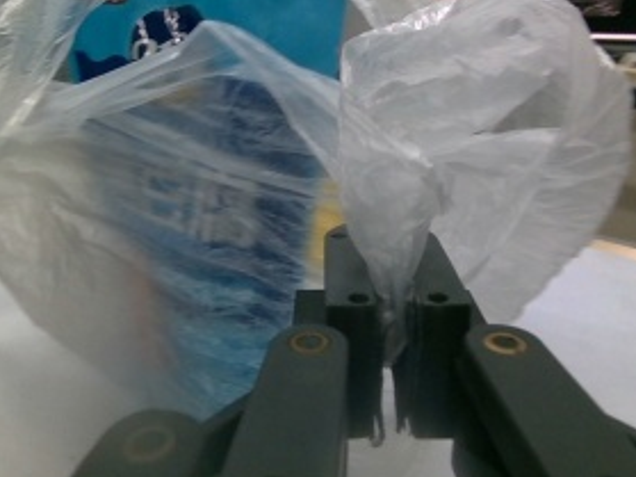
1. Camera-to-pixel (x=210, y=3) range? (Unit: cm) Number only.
22.1
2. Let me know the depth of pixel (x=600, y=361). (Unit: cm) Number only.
34.8
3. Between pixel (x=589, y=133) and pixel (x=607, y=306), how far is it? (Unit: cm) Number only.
34.6
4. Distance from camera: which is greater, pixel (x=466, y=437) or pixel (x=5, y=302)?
pixel (x=5, y=302)
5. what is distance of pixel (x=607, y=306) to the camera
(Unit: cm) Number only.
41.1
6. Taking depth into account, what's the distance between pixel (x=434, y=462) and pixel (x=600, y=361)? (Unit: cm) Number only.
16.0
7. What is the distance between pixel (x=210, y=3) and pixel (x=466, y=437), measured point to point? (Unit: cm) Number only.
21.3
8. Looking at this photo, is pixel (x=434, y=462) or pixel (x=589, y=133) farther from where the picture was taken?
pixel (x=434, y=462)
